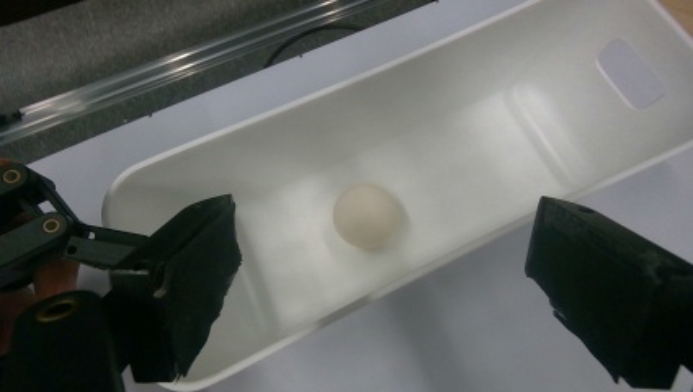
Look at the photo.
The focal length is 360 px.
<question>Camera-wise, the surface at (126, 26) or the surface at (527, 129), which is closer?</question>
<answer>the surface at (527, 129)</answer>
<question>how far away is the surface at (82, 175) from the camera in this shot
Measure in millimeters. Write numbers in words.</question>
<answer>two hundred sixty-seven millimetres</answer>
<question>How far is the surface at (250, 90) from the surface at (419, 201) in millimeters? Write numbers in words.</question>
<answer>one hundred fifty-eight millimetres</answer>
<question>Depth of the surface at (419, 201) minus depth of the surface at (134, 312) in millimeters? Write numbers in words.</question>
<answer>one hundred eighty-four millimetres</answer>
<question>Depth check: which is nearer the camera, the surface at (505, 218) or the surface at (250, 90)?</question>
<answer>the surface at (505, 218)</answer>
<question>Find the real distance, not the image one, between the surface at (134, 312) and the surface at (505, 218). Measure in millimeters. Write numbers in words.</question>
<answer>two hundred twenty-eight millimetres</answer>
